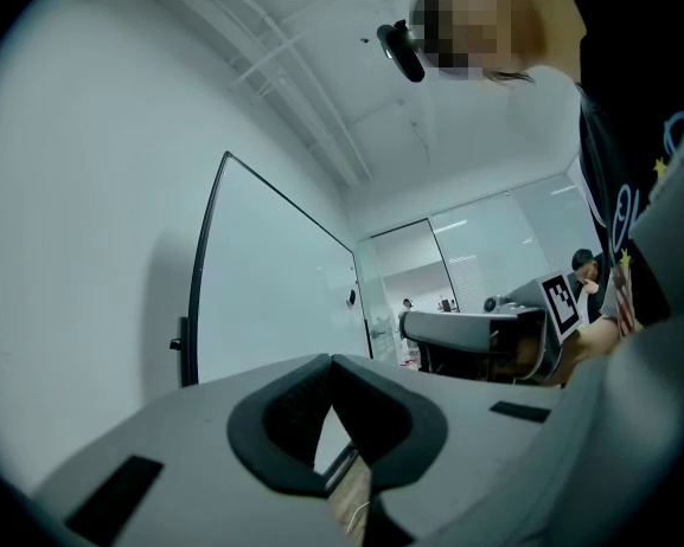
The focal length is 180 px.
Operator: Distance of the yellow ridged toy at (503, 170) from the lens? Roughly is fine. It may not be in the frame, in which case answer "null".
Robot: null
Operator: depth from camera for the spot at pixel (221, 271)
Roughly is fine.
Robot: approximately 37 cm
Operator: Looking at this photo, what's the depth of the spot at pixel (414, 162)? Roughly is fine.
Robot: approximately 248 cm
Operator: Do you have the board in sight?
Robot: yes
